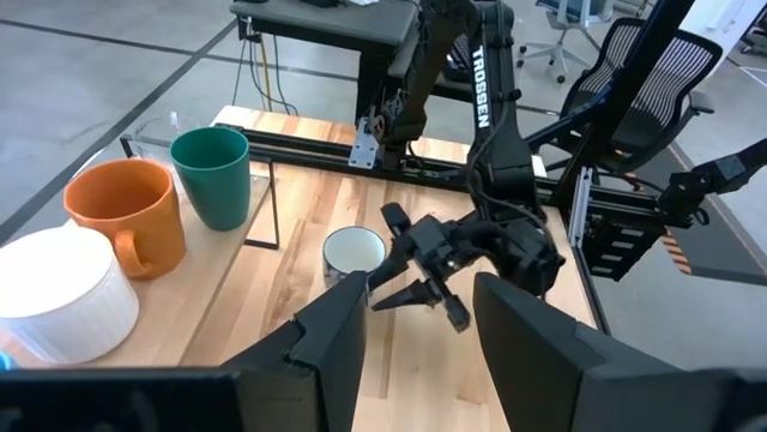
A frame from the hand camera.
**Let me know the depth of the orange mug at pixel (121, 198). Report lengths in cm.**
39 centimeters.

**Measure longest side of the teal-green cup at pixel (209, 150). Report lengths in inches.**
close to 5 inches

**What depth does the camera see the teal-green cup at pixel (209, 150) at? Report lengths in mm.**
Approximately 448 millimeters.

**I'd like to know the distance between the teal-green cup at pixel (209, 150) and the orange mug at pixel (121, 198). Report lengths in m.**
Straight line: 0.10 meters.

